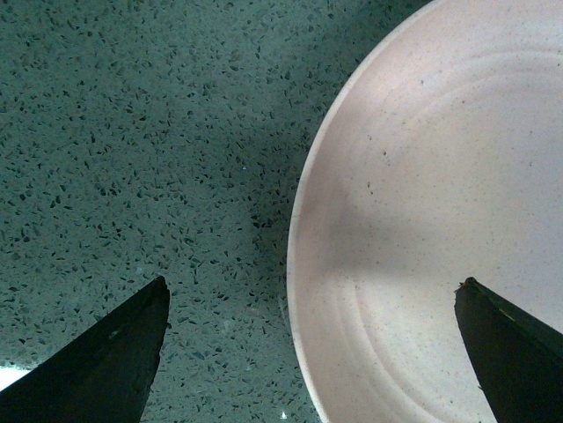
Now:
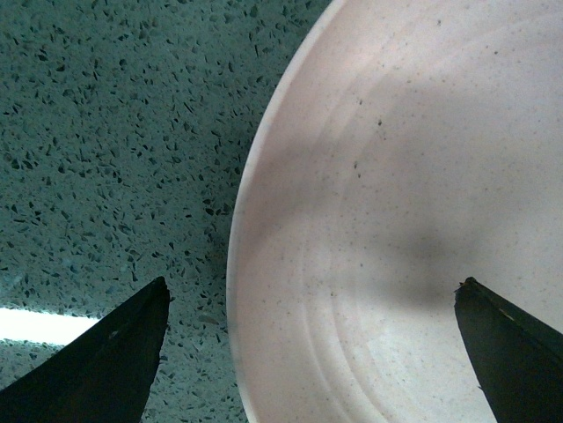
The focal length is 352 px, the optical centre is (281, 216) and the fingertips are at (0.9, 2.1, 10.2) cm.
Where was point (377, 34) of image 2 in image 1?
[381, 91]
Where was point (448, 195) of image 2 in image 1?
[439, 205]
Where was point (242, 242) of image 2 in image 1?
[298, 240]
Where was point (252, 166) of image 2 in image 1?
[303, 191]
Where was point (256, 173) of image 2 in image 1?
[305, 194]
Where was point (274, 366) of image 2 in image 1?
[317, 344]
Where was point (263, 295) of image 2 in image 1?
[307, 286]
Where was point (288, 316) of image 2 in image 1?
[324, 304]
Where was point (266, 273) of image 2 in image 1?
[308, 268]
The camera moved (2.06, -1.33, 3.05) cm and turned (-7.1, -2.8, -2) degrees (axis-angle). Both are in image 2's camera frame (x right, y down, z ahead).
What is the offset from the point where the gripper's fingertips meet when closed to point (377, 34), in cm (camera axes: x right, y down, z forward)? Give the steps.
Match in image 1: (381, 91)
Lens distortion: small
With the camera's turn undone = (381, 91) rotated by (7.1, 2.8, 2) degrees = (411, 41)
Shift in x = 411 - 377 = 34 px
Pixels from centre = 411 - 281 = 130 px
Depth = (focal length * move right - pixels from centre * move ahead) / shift = (352 * 2.06 - 130 * 3.05) / 34 = (725.12 - 396.5) / 34 = 328.62 / 34 = 9.7 cm
Right of the camera = (x - centre x) * depth / focal length = (377 - 281) * 9.7 / 352 = 2.6 cm
Down from the camera = (y - centre y) * depth / focal length = (34 - 216) * 9.7 / 352 = -5.0 cm
Offset = (right, down, depth) - fingertips = (2.6, -5.0, 9.7) - (0.9, 2.1, 10.2) = (1.7, -7.1, -0.5) cm
Would closing now pinch that exact spot? no
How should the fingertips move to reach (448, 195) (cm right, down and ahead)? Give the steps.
Match in image 1: (439, 205)
Lens distortion: small
With the camera's turn undone = (439, 205) rotated by (7.1, 2.8, 2) degrees = (463, 166)
Shift in y = 166 - 195 = -29 px
Pixels from centre = 166 - 216 = -50 px
Depth = (focal length * move down - pixels from centre * move ahead) / shift = (352 * (-1.33) - (-50) * 3.05) / (-29) = (-468.16 - (-152.5)) / (-29) = -315.66 / (-29) = 10.9 cm
Right of the camera = (x - centre x) * depth / focal length = (448 - 281) * 10.9 / 352 = 5.2 cm
Down from the camera = (y - centre y) * depth / focal length = (195 - 216) * 10.9 / 352 = -0.7 cm
Offset = (right, down, depth) - fingertips = (5.2, -0.7, 10.9) - (0.9, 2.1, 10.2) = (4.3, -2.8, 0.7) cm
Would closing now pinch that exact spot? no
